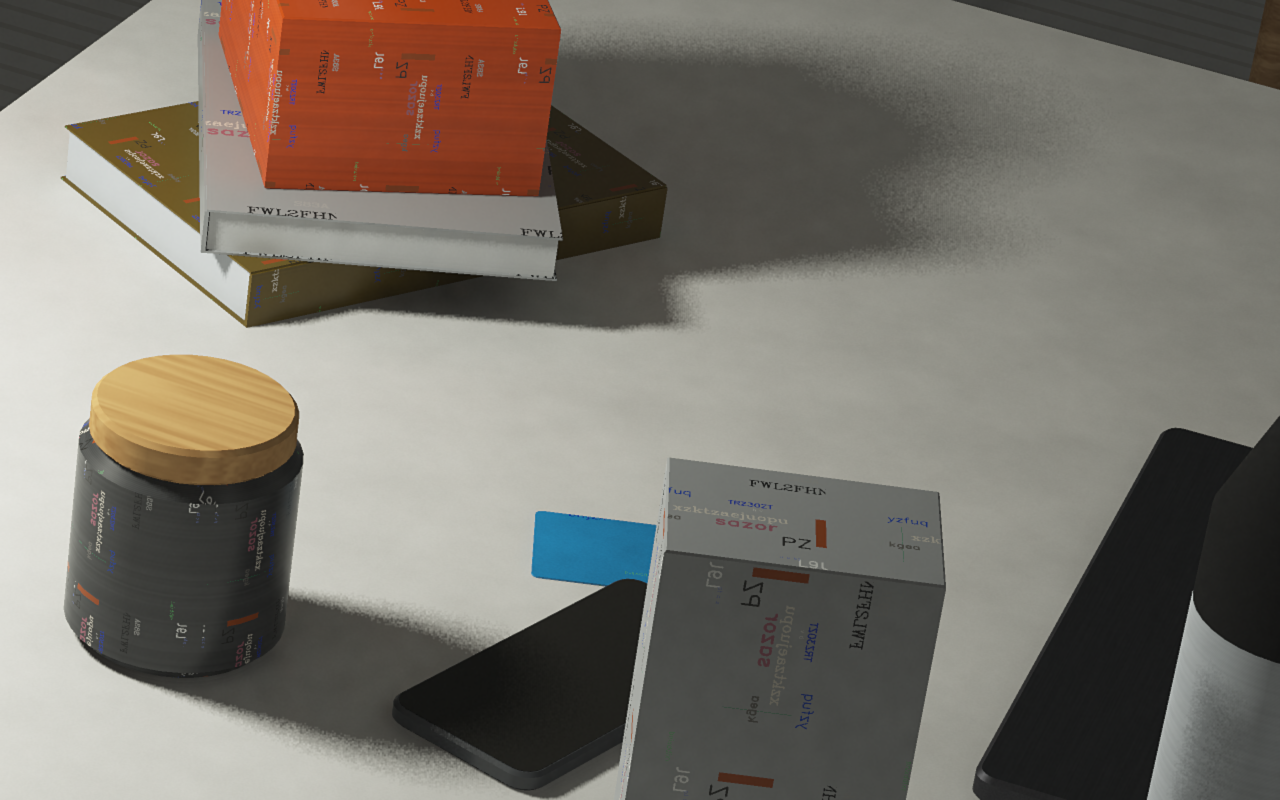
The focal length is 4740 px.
Prompt: The jar located at (184, 516) is less than 1 m from camera, true? Answer yes or no.
Response: no

Prompt: Depth to the phone located at (537, 692), please. (in m)
Response: approximately 1.82 m

Prompt: Between the surface at (677, 573) and the box located at (395, 92), what's closest to the camera?
Response: the surface at (677, 573)

Prompt: camera to the surface at (360, 183) distance pls
(in m)
Response: approximately 2.09 m

